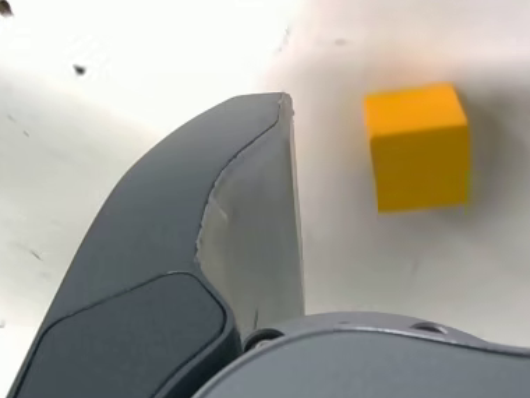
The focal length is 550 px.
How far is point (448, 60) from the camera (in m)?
0.24
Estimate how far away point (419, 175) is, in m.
0.22
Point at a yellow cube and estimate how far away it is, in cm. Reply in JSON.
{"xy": [417, 127], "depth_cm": 21.3}
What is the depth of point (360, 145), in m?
0.27
